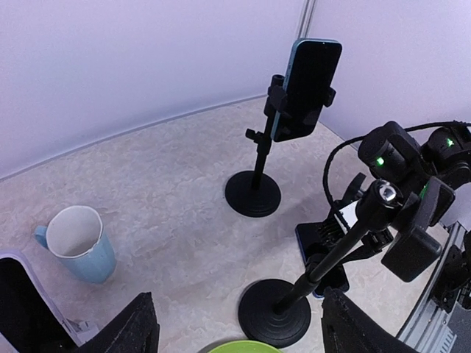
Between the phone and the image centre, which has the larger pixel x-coordinate, the centre or the object?
The object.
In a left-right mirrored copy of this photo, which side shows the mug, right or left?
Right.
Counting pixel columns from the left edge, does the mug come before the middle column?
Yes.
From the viewpoint of someone looking back toward the camera, is the phone on their right or left?
Left.
